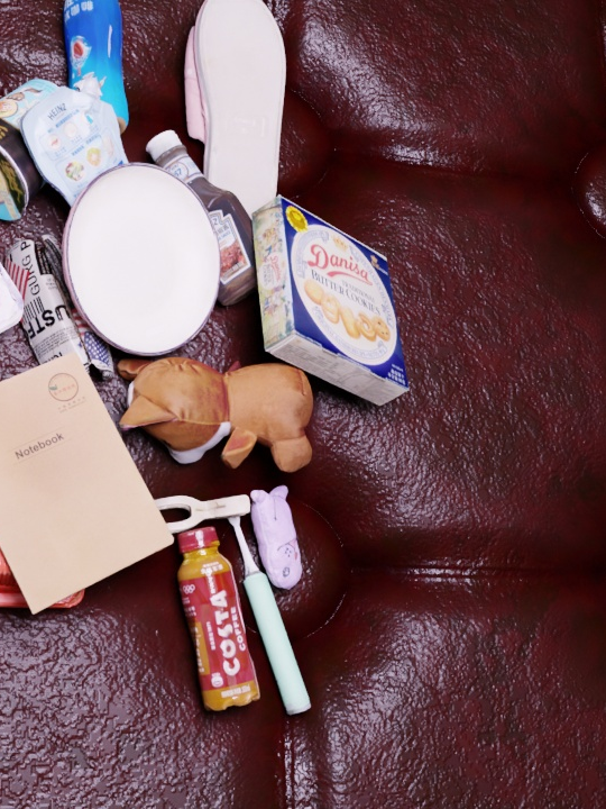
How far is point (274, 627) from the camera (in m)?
1.047
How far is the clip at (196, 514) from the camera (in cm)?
103.2
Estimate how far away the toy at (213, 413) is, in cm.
105.3
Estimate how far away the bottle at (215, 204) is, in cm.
111.7
